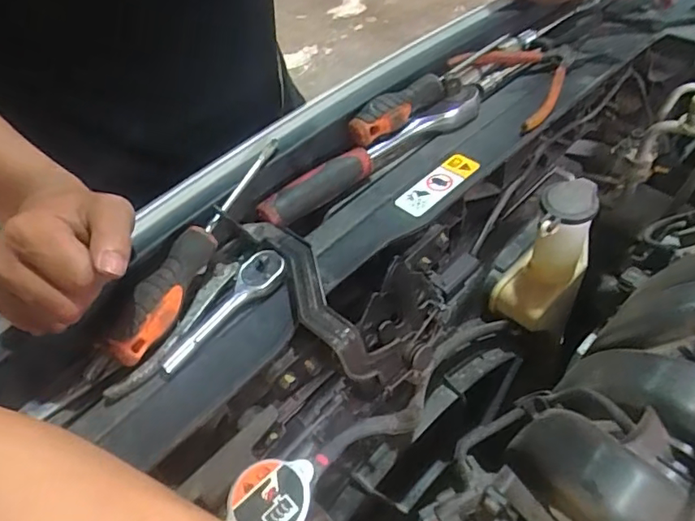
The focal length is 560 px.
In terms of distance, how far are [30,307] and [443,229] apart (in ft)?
0.922

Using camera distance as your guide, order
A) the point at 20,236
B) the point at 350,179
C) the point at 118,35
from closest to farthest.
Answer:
the point at 20,236 → the point at 350,179 → the point at 118,35

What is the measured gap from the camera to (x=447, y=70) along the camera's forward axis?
499 millimetres

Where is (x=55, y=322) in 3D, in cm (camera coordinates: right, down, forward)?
(-17.0, 3.6, 32.6)

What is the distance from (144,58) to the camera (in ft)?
1.729

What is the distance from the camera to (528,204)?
56.1 cm

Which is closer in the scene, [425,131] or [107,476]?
[107,476]

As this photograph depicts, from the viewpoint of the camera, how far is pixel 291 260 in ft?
1.290

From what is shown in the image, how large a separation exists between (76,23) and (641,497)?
1.877ft

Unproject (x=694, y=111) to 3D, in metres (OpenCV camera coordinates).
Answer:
(0.326, -0.140, 0.528)

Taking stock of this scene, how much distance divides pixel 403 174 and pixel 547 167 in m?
0.196

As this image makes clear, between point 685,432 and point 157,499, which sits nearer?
point 157,499

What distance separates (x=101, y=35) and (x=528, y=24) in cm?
39.9

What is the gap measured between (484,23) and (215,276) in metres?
0.347

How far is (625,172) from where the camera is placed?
610 mm

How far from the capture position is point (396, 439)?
1.432 ft

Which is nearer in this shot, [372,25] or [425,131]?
[425,131]

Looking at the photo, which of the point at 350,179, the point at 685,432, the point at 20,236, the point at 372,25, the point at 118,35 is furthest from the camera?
the point at 372,25

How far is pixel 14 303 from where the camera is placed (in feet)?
1.089

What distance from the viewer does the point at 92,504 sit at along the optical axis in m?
0.220

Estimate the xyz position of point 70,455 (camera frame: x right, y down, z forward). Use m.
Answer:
(-0.112, 0.079, 0.227)

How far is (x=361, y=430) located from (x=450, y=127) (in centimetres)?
27.2

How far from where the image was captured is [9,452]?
0.215 m
